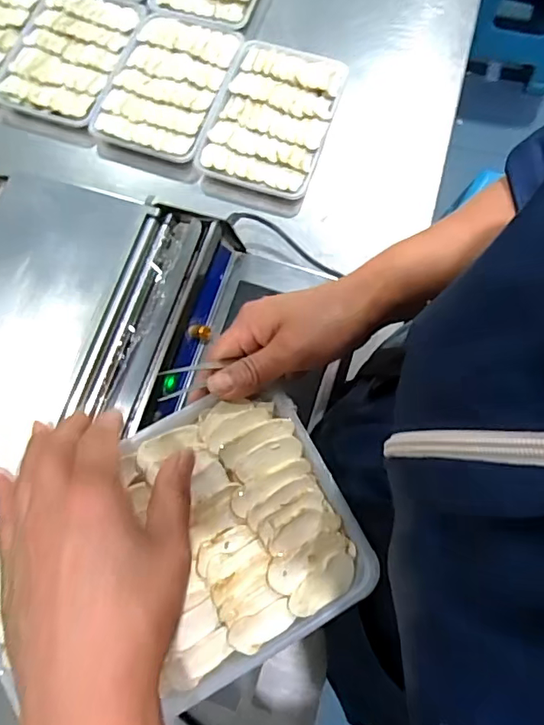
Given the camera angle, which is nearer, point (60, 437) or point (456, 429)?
point (456, 429)

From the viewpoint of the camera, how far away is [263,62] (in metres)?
0.709

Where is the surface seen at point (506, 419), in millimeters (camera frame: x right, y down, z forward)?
(82, 20, 184)

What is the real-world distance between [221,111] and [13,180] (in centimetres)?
29.4

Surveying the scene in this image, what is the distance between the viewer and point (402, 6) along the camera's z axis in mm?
781

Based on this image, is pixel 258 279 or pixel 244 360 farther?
pixel 258 279

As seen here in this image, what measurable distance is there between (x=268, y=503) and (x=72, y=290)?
1.219ft

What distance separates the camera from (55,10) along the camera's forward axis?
2.448 feet

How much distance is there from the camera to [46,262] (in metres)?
0.571

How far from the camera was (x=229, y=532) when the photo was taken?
324 mm

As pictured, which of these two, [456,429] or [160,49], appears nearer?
[456,429]

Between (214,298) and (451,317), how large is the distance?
39.3cm

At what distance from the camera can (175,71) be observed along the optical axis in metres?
0.713

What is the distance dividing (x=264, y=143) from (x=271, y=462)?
50.1 centimetres

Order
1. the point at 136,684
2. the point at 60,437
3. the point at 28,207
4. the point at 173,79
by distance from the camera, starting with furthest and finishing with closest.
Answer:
the point at 173,79
the point at 28,207
the point at 60,437
the point at 136,684

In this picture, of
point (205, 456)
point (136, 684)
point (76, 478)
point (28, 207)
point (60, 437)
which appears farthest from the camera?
point (28, 207)

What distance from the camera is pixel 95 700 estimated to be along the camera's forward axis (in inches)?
7.28

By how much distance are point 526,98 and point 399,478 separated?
178.5 cm

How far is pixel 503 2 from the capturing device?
5.235 ft

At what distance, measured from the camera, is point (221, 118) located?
0.694 metres

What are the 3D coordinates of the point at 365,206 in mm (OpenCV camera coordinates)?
(188, -319, 1041)

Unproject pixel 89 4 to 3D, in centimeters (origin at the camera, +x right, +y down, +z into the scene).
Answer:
(-28.1, -54.8, 75.1)

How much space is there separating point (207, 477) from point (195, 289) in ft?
0.966
